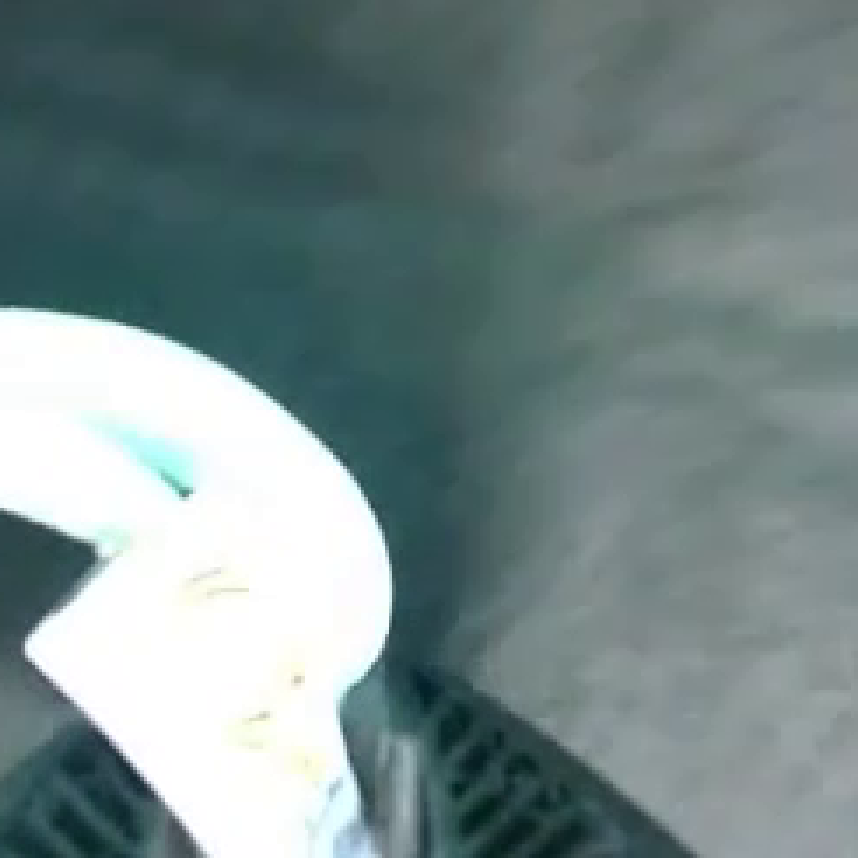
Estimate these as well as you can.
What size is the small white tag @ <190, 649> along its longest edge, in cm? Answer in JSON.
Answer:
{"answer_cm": 2.7}
